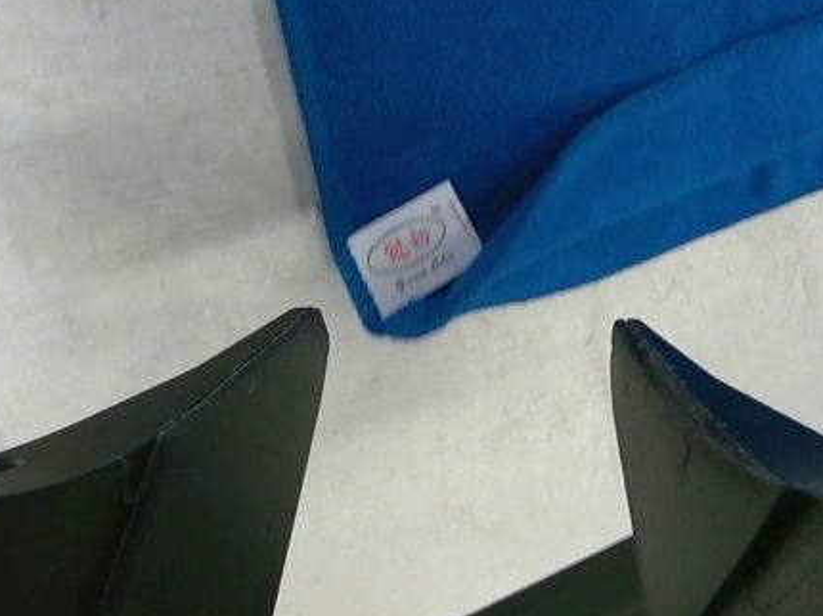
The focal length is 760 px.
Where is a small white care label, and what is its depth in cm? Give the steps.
Position in the image: (410, 251)
Edges: (364, 278), (467, 219)
Span in pixels = sqrt((467 - 364)^2 + (278 - 219)^2) = 119 px
True span ≈ 3.4 cm
Depth = focal length * true span / span in pixels = 760 * 3.4 / 119 = 21.7 cm
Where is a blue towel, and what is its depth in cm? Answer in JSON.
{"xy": [636, 8], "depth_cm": 22.8}
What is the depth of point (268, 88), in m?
0.196
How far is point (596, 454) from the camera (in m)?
0.298
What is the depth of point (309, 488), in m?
0.244
